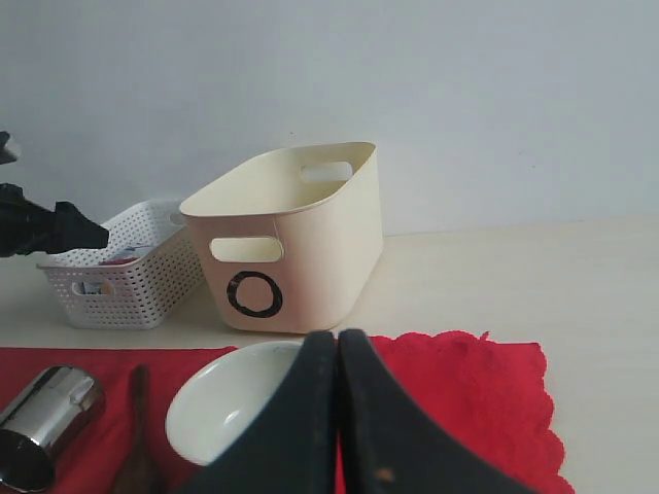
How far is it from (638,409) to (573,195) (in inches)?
12.23

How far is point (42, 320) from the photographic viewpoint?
0.574 metres

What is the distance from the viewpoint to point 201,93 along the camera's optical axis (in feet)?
2.043

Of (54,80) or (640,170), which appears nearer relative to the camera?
(640,170)

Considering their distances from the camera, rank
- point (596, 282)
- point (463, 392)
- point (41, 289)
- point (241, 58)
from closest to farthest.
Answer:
point (463, 392)
point (596, 282)
point (241, 58)
point (41, 289)

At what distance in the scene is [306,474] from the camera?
63 millimetres

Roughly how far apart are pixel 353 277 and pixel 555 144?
0.929ft

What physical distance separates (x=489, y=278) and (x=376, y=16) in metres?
0.299

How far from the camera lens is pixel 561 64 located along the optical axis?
53.3 centimetres

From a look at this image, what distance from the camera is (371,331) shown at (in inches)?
17.86

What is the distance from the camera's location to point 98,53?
625 millimetres

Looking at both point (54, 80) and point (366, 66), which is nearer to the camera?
point (366, 66)

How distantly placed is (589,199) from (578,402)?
31.4cm

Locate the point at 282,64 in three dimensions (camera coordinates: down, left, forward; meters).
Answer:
(-0.187, 0.052, 0.587)

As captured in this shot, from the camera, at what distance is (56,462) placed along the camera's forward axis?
332mm

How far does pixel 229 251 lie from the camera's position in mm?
469

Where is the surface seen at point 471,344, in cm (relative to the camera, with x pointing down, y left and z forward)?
(8.8, -10.6, 38.0)
